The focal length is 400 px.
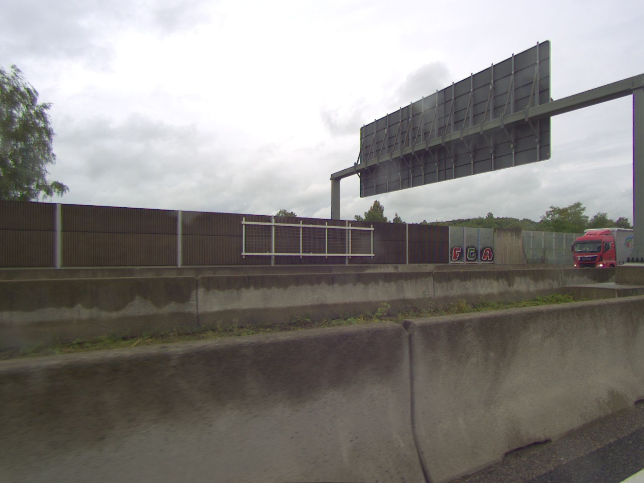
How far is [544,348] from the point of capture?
3443 millimetres

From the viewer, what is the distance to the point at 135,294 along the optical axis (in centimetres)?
681

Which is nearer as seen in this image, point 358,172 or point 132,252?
point 132,252

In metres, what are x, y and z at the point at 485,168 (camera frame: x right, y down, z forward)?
(8.08, -3.47, 19.50)

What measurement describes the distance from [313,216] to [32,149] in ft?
82.0

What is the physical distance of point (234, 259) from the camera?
2548cm

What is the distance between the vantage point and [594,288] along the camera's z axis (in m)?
11.5

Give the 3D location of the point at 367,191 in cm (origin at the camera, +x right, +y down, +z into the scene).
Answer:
(323, -336, 2793)

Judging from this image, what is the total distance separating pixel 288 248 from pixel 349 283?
18.6 metres

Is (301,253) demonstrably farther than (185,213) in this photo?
Yes

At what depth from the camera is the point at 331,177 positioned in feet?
101

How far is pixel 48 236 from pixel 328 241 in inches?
662

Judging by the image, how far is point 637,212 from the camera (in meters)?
13.3

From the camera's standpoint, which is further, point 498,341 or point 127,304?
point 127,304

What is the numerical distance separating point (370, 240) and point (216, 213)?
1201cm

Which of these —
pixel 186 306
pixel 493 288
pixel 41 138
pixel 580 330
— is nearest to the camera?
pixel 580 330

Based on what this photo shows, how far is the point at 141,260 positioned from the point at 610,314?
23.0 meters

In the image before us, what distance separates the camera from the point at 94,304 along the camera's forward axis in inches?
255

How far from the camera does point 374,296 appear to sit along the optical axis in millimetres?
9332

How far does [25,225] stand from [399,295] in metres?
19.9

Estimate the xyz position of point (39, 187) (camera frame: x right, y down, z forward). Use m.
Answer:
(-24.66, -4.51, 35.00)

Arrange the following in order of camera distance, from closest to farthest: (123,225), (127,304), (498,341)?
1. (498,341)
2. (127,304)
3. (123,225)

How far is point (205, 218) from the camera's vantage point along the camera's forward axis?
24.6 m
